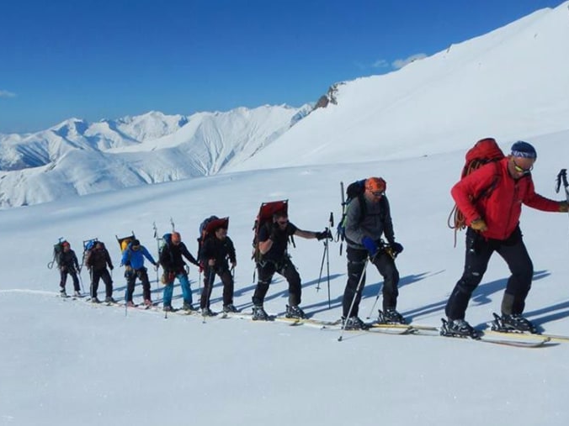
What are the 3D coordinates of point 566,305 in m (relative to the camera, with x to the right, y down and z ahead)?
(3.48, 1.14, 6.37)

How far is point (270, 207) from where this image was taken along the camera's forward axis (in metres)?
8.34

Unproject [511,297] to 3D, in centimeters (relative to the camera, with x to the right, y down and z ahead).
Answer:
(249, 93, 567)

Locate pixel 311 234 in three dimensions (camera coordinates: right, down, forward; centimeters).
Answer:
(44, 35, 828)

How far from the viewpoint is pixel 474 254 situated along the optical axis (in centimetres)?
556

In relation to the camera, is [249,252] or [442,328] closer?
[442,328]

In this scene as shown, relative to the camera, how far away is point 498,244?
554 cm

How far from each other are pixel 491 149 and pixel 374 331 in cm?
270

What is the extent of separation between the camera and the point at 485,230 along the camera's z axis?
5.22 m

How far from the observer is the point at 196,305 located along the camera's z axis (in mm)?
12445

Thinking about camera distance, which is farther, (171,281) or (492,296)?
(171,281)

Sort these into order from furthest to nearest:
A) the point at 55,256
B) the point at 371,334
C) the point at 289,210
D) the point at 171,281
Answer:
the point at 289,210 > the point at 55,256 > the point at 171,281 > the point at 371,334

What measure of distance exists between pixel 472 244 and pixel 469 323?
1158 mm

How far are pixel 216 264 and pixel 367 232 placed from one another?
4017mm

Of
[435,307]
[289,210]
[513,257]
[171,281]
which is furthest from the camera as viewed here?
[289,210]

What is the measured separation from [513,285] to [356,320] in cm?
201

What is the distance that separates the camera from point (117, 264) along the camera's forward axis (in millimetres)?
20114

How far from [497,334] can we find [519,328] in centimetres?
24

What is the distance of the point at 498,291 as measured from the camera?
307 inches

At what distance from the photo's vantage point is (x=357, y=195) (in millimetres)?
6586

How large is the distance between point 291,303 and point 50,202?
3682cm

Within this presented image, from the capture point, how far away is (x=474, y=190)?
17.2ft
